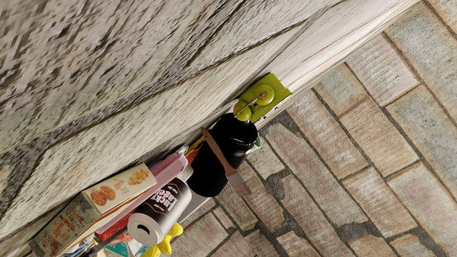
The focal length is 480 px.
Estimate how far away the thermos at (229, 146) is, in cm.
95.5
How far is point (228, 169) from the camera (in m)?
0.846
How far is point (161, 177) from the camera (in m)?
0.850
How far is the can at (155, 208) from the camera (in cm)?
87.3
